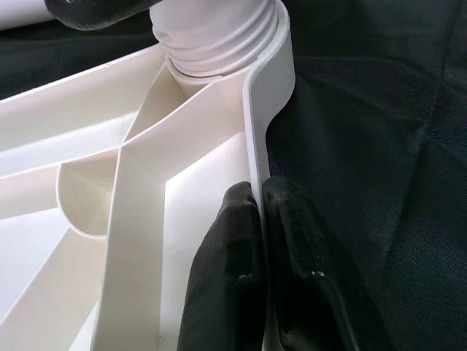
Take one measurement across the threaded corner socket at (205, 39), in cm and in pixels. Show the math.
True size ≈ 4.3 cm
Edge pixels: (157, 39), (263, 39)
Size in the image = 263 - 157 = 106 px
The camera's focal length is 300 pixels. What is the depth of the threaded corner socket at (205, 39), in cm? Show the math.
Depth = focal length × true size / size in the image = 300 × 4.3 / 106 = 12.2 cm
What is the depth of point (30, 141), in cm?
22.6
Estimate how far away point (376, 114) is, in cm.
14.1
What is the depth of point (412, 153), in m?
0.126
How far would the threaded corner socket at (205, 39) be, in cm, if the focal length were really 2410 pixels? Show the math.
Depth = focal length × true size / size in the image = 2410 × 4.3 / 106 = 97.8 cm
